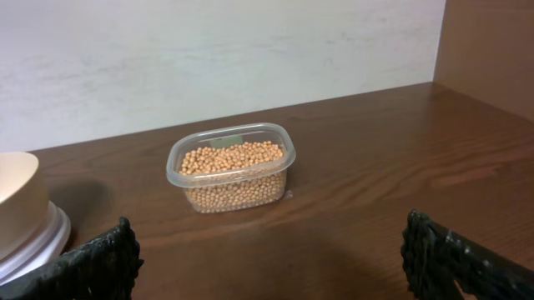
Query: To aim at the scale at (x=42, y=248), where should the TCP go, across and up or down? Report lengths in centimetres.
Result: 24.6cm left and 15.2cm down.
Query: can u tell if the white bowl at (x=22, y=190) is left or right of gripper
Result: Left.
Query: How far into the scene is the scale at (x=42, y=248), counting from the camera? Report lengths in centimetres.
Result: ~29.5cm.
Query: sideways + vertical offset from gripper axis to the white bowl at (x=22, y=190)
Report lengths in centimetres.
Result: 24.4cm left and 7.9cm down.
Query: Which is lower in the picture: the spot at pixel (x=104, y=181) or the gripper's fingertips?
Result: The gripper's fingertips.
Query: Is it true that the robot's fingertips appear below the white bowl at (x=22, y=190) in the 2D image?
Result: Yes.
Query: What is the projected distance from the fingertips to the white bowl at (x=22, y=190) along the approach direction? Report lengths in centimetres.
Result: ~15.4cm.
